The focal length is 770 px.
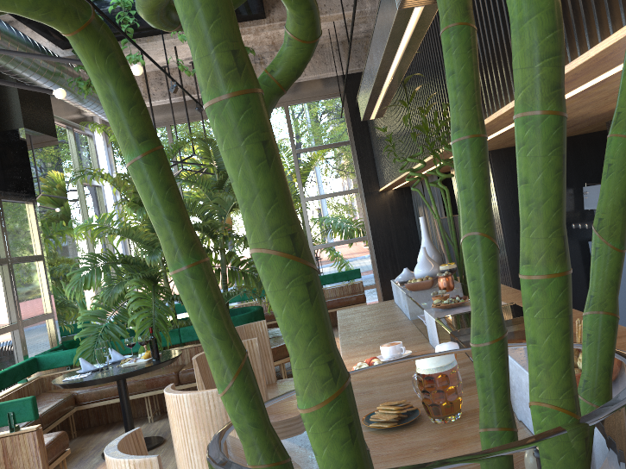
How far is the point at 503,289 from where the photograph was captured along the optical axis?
475 centimetres

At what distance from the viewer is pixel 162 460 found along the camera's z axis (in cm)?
655

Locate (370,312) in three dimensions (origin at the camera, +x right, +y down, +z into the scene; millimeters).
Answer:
(373, 498, 4926)

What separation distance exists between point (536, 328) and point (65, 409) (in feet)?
26.3

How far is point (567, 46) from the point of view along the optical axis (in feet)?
8.53

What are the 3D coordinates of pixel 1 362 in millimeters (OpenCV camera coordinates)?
(-3092, 1272, 8204)

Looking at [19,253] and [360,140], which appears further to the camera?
[360,140]

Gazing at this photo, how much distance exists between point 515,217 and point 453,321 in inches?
153

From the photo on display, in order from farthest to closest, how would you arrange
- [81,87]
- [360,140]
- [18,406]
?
[360,140] → [81,87] → [18,406]

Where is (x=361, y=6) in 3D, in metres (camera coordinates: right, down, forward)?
(0.54, -2.58, 8.56)

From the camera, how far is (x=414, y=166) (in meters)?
7.29

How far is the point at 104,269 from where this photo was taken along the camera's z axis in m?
8.82

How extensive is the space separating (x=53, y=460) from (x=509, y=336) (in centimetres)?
454

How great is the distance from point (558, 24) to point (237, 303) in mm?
12753

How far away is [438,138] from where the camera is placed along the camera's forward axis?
13.7 ft

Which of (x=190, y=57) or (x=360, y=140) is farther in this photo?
(x=360, y=140)

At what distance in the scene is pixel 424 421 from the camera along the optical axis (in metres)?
0.45

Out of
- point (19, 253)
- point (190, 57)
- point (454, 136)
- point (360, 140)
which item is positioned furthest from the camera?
point (360, 140)

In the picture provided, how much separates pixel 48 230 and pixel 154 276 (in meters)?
1.23

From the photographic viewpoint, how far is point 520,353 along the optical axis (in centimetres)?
43

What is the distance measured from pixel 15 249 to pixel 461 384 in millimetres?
8823

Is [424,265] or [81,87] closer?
[424,265]

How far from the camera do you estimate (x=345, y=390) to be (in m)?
0.28
